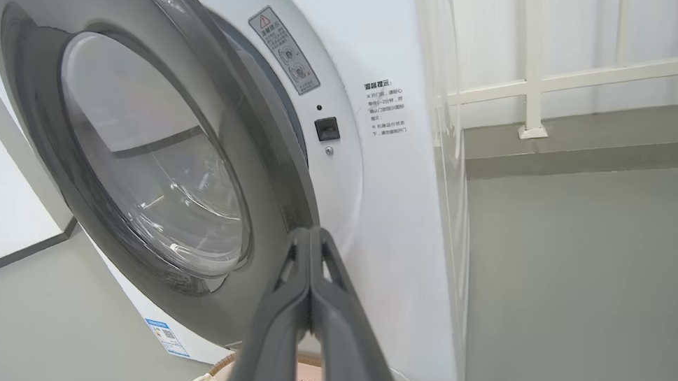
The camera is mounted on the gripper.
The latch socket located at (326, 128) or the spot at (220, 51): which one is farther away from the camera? The latch socket located at (326, 128).
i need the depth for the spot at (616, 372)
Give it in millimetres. 558 mm.
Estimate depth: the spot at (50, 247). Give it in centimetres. 173.6 cm.
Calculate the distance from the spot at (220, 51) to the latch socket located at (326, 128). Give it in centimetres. 16.5 cm.
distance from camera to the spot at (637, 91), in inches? 47.3 in.
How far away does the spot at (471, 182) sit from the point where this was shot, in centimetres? 118.5 cm.
